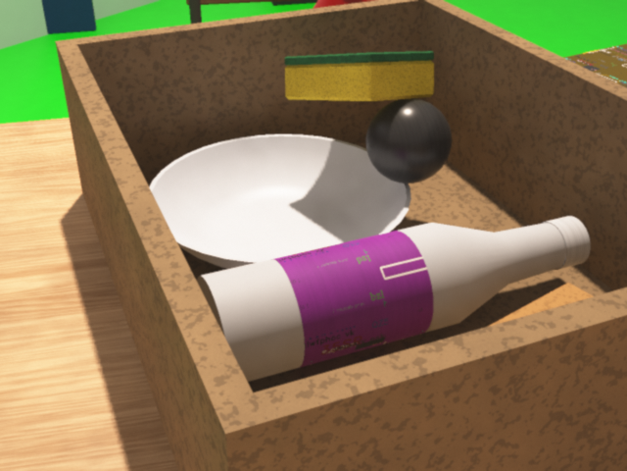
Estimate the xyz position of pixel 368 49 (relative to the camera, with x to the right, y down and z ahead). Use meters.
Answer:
(0.045, -0.150, 0.630)

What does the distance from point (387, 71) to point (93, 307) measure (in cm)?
23.6

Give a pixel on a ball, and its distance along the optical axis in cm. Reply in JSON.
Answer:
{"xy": [409, 140], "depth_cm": 49.6}

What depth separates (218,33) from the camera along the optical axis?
574mm

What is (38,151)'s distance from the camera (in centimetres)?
67.0

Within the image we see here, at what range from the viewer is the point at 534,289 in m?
0.491

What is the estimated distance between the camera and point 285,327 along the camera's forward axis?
0.390 metres

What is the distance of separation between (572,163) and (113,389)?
313mm

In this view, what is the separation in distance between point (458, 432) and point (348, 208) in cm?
30.2

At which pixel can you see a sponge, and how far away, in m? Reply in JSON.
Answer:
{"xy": [361, 77], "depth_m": 0.491}

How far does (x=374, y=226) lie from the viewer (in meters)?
0.529

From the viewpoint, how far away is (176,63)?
22.51 inches

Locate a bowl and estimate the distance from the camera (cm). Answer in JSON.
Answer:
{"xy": [275, 197], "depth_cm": 58.3}

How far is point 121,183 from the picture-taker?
0.363 m

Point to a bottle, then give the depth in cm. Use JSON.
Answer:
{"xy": [376, 289], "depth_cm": 40.7}

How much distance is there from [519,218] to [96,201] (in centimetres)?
29.6

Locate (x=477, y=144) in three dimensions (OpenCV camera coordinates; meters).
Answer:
(0.125, -0.069, 0.598)

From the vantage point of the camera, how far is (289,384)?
248 mm
